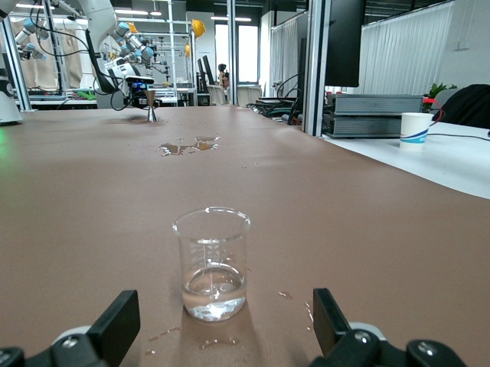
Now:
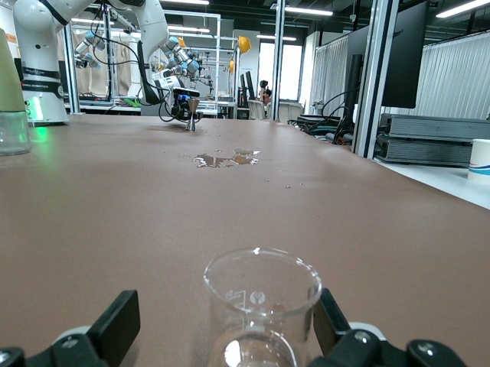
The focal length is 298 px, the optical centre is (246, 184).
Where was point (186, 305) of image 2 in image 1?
[162, 261]
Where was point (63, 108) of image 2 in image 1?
[14, 106]
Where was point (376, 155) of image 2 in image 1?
[325, 132]
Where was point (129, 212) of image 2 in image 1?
[104, 199]
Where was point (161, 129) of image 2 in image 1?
[121, 122]
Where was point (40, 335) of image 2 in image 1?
[52, 291]
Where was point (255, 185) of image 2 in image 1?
[215, 167]
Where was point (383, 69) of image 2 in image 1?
[323, 54]
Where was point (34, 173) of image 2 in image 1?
[3, 174]
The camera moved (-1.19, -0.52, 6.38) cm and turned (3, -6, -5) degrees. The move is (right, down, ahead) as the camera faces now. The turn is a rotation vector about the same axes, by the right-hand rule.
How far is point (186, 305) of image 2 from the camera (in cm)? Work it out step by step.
Match in image 1: (162, 261)
Lens distortion: small
Corrected for the turn = (162, 261) rotated by (-3, 6, 5) degrees = (187, 270)
Disparity in y = 270 - 305 = -35 px
Pixels from centre = 270 - 184 = 86 px
Depth = (focal length * move down - pixels from centre * move ahead) / disparity = (298 * (-0.52) - 86 * 6.38) / (-35) = (-154.96 - 548.68) / (-35) = -703.64 / (-35) = 20.1 cm
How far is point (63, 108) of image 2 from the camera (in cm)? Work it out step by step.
Match in image 1: (14, 106)
Lens distortion: small
Corrected for the turn = (14, 106) rotated by (-3, 6, 5) degrees = (69, 110)
Disparity in x = 69 - 63 = 6 px, too small to triangulate
Depth ~ 109.5 cm
